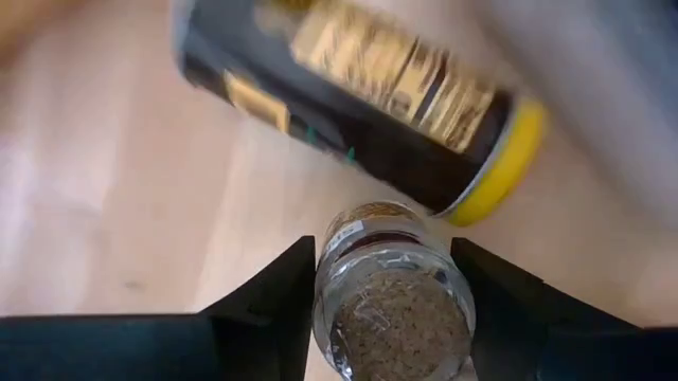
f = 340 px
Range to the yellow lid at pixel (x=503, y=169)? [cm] 9.7
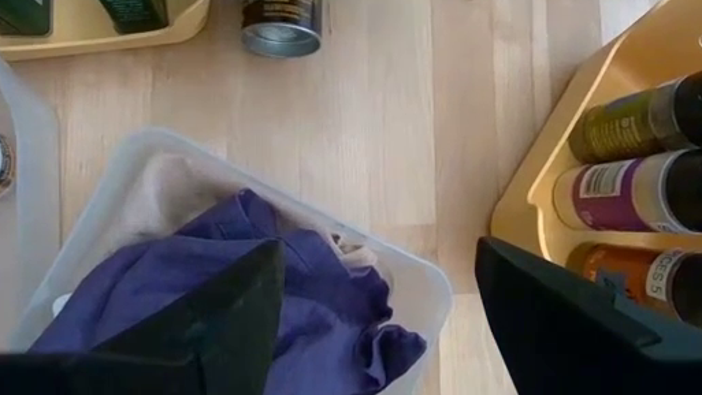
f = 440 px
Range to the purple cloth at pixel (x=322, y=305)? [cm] 22.6
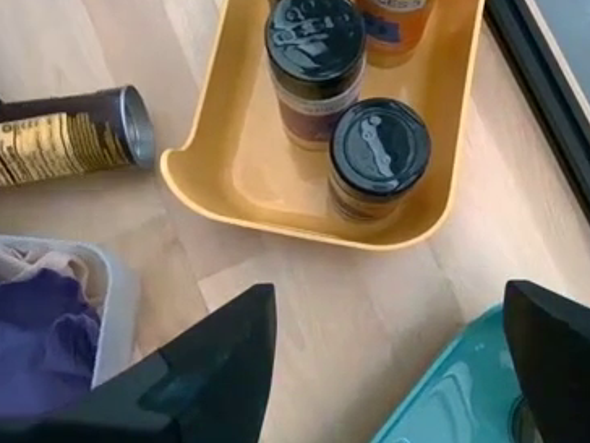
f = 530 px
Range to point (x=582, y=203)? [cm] 32.7
